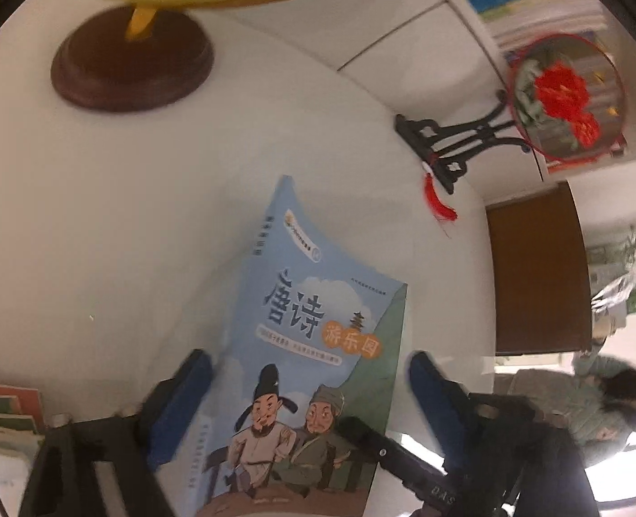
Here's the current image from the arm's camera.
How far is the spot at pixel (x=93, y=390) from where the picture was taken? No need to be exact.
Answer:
0.10 m.
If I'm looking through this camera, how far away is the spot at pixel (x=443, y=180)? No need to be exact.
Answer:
0.39 m.
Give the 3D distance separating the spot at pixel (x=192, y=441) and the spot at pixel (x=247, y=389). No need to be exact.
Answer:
0.05 m.
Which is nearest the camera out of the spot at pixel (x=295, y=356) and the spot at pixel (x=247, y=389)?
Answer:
The spot at pixel (x=247, y=389).
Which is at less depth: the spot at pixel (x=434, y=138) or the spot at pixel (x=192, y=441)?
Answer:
The spot at pixel (x=192, y=441).
